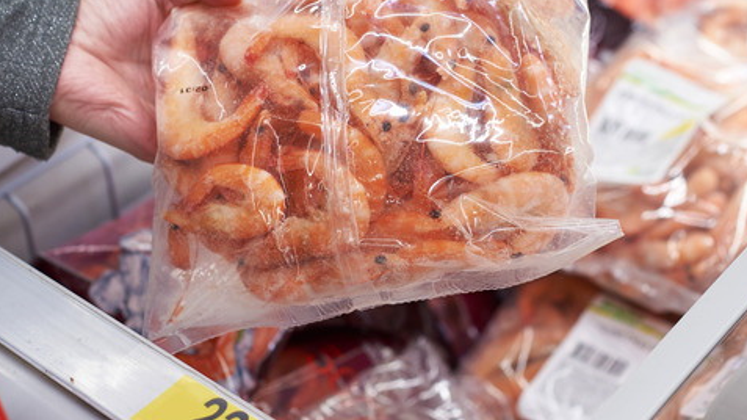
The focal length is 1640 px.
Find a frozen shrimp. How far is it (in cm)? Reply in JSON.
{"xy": [191, 104], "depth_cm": 93.0}
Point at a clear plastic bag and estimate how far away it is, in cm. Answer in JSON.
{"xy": [381, 105], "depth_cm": 89.6}
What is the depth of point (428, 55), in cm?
90.8
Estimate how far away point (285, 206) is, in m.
0.903
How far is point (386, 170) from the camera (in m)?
0.895
